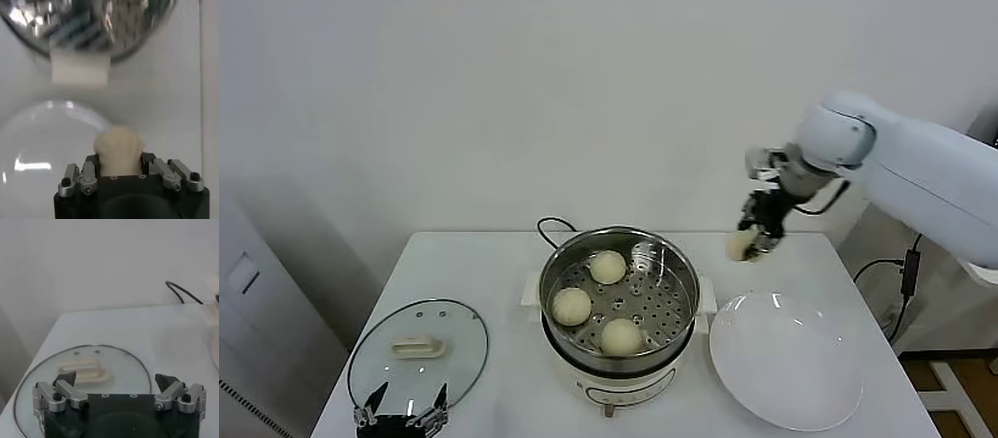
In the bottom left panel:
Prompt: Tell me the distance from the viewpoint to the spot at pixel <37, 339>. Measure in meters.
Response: approximately 0.810 meters

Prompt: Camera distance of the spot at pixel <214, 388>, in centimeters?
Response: approximately 38.3 centimeters

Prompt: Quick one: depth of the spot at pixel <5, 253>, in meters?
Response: approximately 0.642 meters

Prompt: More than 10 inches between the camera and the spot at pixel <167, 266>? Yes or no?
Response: yes

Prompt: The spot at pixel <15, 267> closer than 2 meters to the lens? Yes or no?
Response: yes

